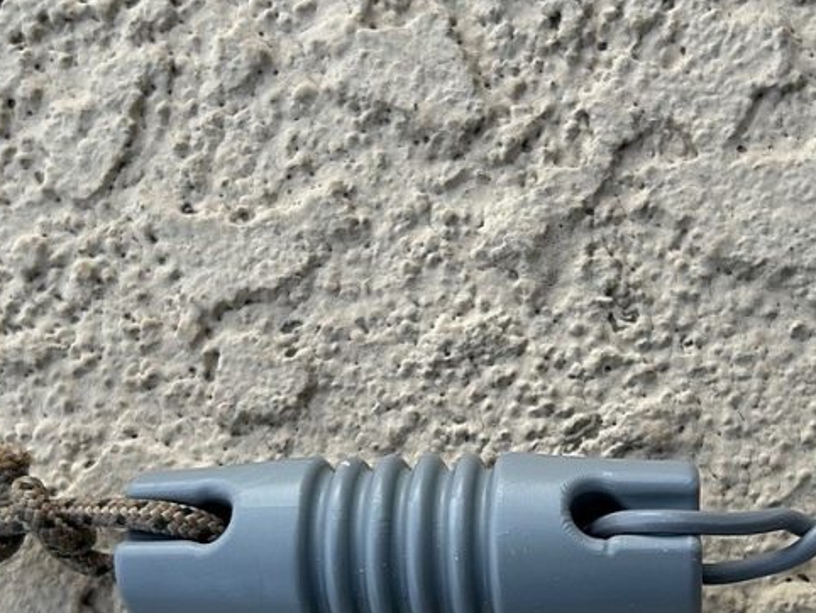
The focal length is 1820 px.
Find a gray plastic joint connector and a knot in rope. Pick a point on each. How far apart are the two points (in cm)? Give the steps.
Gray plastic joint connector: pixel (417, 547), depth ≈ 22.5 cm
Knot in rope: pixel (14, 517), depth ≈ 23.9 cm
Gap across the image ≈ 5.4 cm
Depth gap = 23.9 - 22.5 = 1.4 cm
Straight-line distance = sqrt(gap across the image^2 + depth gap^2) = sqrt(5.4^2 + 1.4^2) = 5.6 cm
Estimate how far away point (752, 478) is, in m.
0.248
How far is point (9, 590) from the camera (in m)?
0.254
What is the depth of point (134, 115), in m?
0.262
